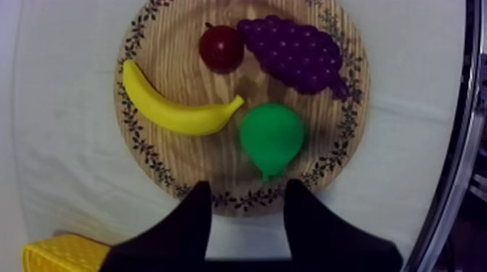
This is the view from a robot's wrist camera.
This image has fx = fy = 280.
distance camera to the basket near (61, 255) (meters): 0.339
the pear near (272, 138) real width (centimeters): 7.0
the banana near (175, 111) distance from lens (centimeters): 32.2
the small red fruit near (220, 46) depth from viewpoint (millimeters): 295
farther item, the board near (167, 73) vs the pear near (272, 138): board
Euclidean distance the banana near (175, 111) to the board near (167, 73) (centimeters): 6.4
